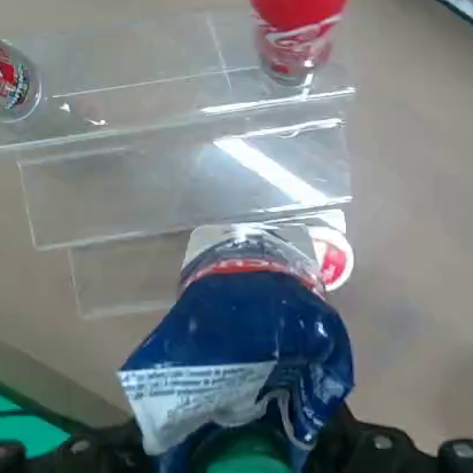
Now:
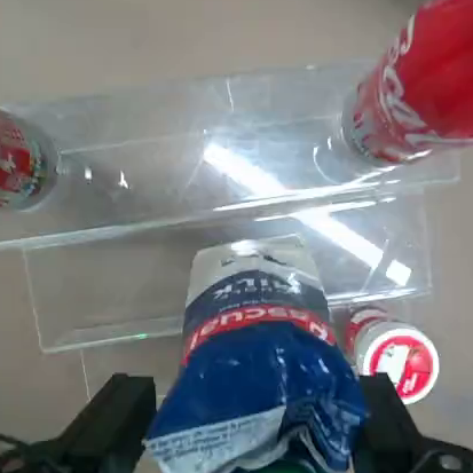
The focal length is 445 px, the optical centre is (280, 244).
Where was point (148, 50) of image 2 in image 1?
[125, 9]
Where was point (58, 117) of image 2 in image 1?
[39, 48]
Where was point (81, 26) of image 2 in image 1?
out of view
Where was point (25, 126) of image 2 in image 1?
[12, 50]
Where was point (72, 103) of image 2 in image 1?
[50, 37]
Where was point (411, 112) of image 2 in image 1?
[259, 16]
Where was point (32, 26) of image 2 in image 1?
out of view
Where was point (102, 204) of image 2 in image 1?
[73, 116]
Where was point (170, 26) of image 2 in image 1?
out of view
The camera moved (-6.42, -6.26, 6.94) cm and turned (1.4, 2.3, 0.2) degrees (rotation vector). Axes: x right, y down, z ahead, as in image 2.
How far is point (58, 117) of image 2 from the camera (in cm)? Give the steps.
In image 1: (39, 48)
Lens distortion: small
Corrected for the turn = (39, 48) rotated by (-1.4, -2.3, -0.2) degrees = (17, 57)
Shift in y = 57 - 117 = -60 px
Pixels from centre = 57 - 244 = -187 px
Depth = (focal length × move down - pixels from centre × move ahead) / shift = (445 × (-6.26) - (-187) × 6.94) / (-60) = (-2785.7 - (-1297.78)) / (-60) = -1487.92 / (-60) = 24.8 cm
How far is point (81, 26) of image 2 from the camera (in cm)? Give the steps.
In image 1: out of view, so can't triangulate
Depth ≈ 37.6 cm
